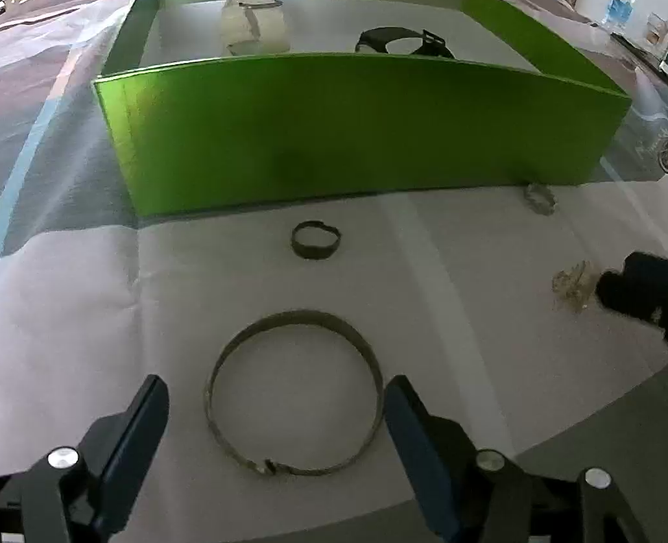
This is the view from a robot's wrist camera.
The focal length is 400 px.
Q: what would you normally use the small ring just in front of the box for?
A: Wearing on a finger
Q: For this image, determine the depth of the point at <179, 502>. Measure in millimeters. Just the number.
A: 103
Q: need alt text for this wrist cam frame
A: Robot gripper fingers reach toward a bangle on a cloth, with rings and an open box of accessories behind it.
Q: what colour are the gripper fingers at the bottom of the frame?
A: They're black.
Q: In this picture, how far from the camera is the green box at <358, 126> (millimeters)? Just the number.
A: 155
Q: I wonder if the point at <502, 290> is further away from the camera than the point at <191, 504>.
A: Yep.
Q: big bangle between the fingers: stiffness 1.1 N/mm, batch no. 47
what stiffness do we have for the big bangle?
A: 1.1 N/mm
